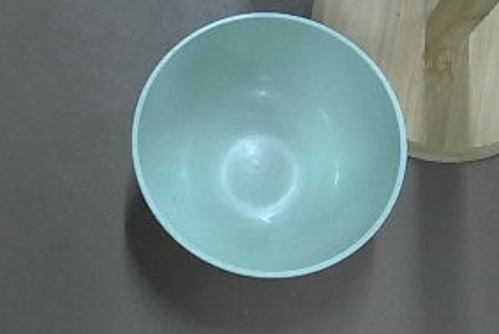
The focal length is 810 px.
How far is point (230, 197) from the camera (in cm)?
44.0
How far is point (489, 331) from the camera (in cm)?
44.0
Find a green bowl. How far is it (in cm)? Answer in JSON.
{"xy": [272, 145], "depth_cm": 44.6}
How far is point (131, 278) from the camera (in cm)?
44.0
